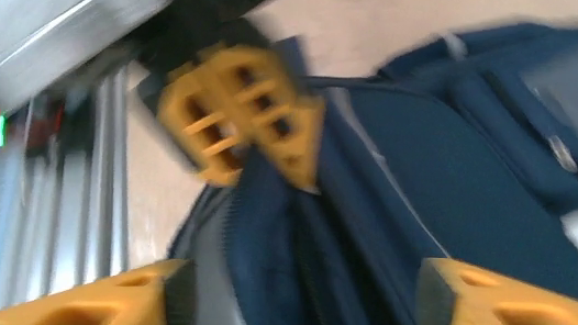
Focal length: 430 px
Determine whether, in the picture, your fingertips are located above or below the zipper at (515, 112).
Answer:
Below.
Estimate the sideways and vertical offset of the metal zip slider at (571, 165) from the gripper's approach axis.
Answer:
Right by 17.8 cm; down by 7.9 cm.
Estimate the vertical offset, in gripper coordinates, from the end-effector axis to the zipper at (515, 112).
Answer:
Down by 6.2 cm.
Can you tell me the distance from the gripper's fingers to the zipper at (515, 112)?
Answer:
28.4 cm.
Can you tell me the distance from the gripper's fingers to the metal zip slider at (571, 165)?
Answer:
26.7 cm.
